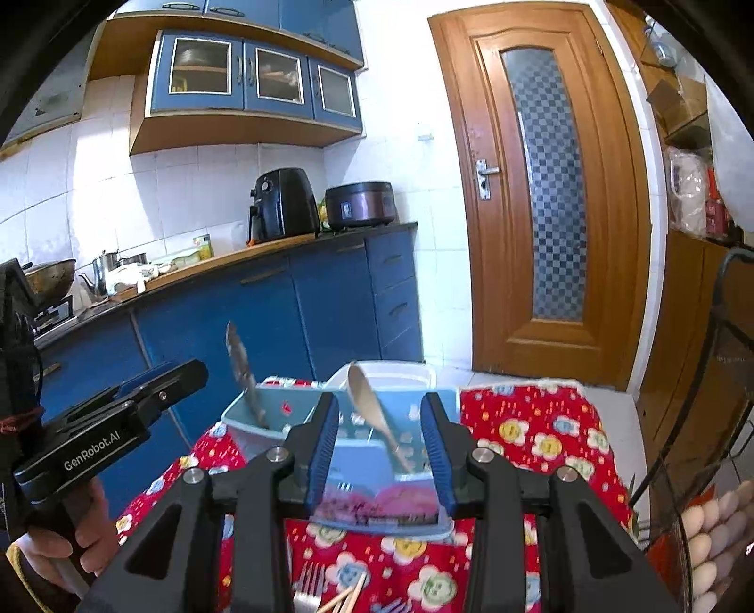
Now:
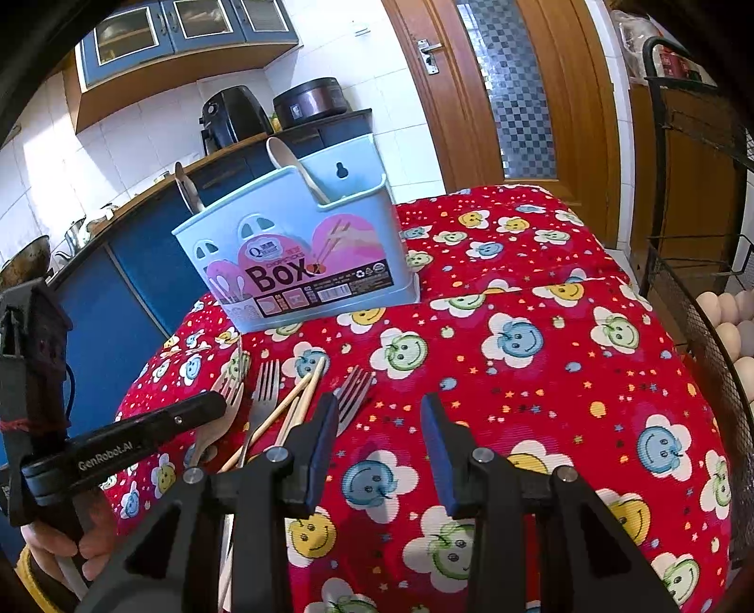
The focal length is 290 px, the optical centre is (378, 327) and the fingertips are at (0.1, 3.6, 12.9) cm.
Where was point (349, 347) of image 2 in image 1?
[390, 572]
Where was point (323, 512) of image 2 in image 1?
out of view
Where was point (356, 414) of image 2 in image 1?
out of view
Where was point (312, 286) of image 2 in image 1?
[365, 516]
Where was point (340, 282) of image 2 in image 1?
[391, 518]
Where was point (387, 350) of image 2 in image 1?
[424, 584]
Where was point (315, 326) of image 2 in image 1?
[358, 542]
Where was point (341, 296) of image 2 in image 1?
[389, 525]
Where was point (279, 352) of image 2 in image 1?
[323, 557]
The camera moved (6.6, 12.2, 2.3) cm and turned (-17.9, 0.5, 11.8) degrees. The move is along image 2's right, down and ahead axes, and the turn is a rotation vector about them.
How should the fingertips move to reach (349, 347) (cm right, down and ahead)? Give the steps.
Match in image 1: (390, 572)
Lens distortion: too large to triangulate
Depth by eye ≈ 21.2 cm
Right of the camera = (x - centre x) × depth / focal length = (349 - 378) × 21.2 / 290 = -2.1 cm
Down from the camera = (y - centre y) × depth / focal length = (347 - 327) × 21.2 / 290 = 1.5 cm
Offset = (right, down, depth) - fingertips = (-2.1, 1.5, 21.2) - (0.1, 3.6, 12.9) = (-2.2, -2.1, 8.3) cm
Between the fingers? no
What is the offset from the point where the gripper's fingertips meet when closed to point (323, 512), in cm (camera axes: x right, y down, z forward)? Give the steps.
Match in image 1: out of view, so can't triangulate
Depth by eye ≈ 12.5 cm
Right of the camera ≈ -2.8 cm
Down from the camera ≈ 9.5 cm
Offset = (right, down, depth) - fingertips = (-2.8, 9.5, 12.5) - (0.1, 3.6, 12.9) = (-2.9, 5.9, -0.4) cm
Between the fingers? no
